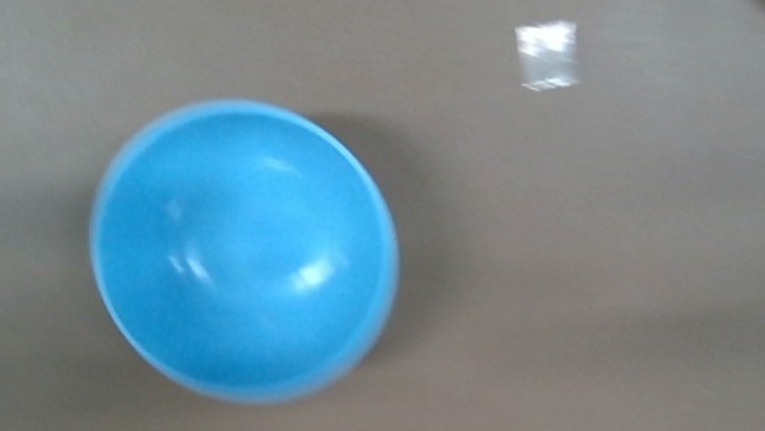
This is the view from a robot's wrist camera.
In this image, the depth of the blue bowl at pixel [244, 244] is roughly 340 millimetres.
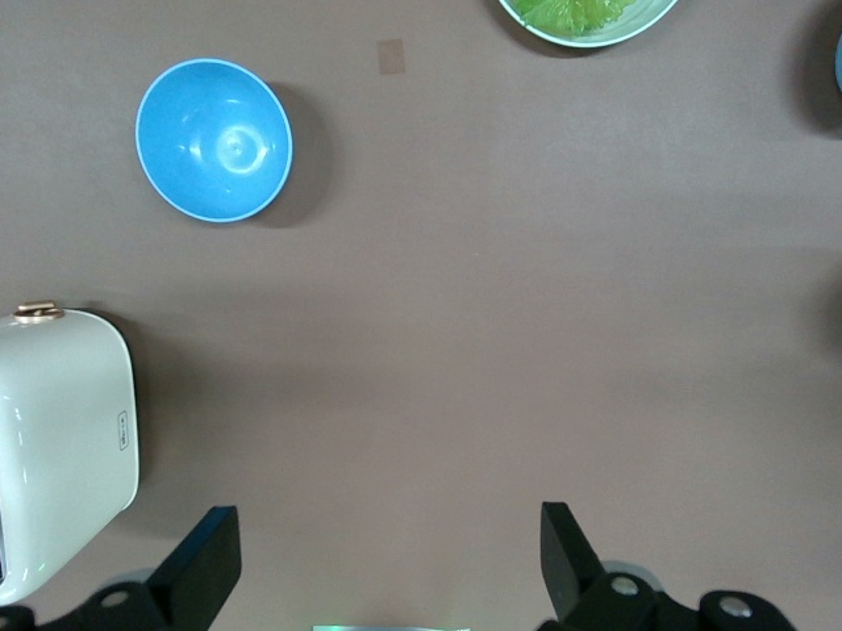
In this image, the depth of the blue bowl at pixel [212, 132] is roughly 468 millimetres.
